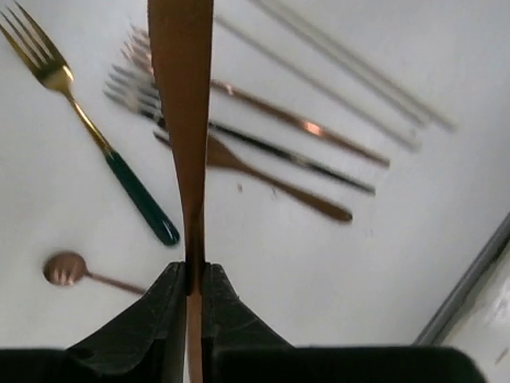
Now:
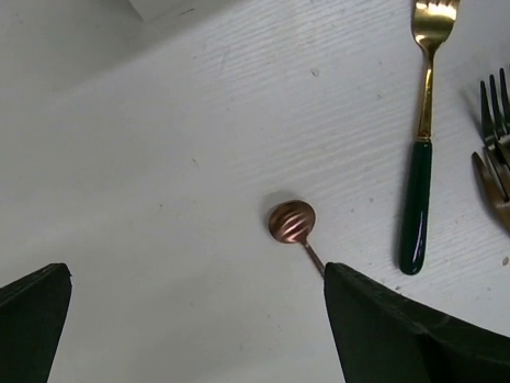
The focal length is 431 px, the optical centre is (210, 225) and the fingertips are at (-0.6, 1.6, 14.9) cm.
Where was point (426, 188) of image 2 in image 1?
[137, 181]
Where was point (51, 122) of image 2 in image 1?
out of view
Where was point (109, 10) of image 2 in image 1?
out of view
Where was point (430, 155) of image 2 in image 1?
[120, 157]
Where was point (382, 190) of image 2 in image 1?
[112, 201]
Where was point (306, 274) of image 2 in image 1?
[109, 293]
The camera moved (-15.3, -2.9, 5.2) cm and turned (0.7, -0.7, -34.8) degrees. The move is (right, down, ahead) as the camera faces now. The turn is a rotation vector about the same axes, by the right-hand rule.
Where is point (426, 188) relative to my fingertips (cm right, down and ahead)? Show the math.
Same point in image 1: (137, 181)
Lens distortion: small
With the camera's turn undone = (137, 181) rotated by (-0.7, 0.7, 34.8) degrees = (179, 154)
Parallax in x = 179 − 426 = -247 px
Pixels from centre = 179 − 210 = -31 px
Depth = (focal length × move right − pixels from centre × move ahead) / parallax = (431 × (-15.3) − (-31) × 5.2) / (-247) = (-6594.3 − (-161.2)) / (-247) = -6433.1 / (-247) = 26.0 cm
Right of the camera = (x − centre x) × depth / focal length = (426 − 210) × 26.0 / 431 = 13.0 cm
Down from the camera = (y − centre y) × depth / focal length = (188 − 225) × 26.0 / 431 = -2.2 cm
Offset = (right, down, depth) − fingertips = (13.0, -2.2, 26.0) − (-0.6, 1.6, 14.9) = (13.6, -3.8, 11.1) cm
Is that point where the fingertips would close? no
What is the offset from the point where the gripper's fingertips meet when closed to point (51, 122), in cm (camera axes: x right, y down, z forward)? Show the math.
Same point in image 1: out of view, so can't triangulate
Estimated depth ≈ 26.1 cm
Right of the camera = (x − centre x) × depth / focal length = (51 − 210) × 26.1 / 431 = -9.6 cm
Down from the camera = (y − centre y) × depth / focal length = (122 − 225) × 26.1 / 431 = -6.2 cm
Offset = (right, down, depth) − fingertips = (-9.6, -6.2, 26.1) − (-0.6, 1.6, 14.9) = (-9.0, -7.8, 11.2) cm
Is that point where the fingertips would close? no
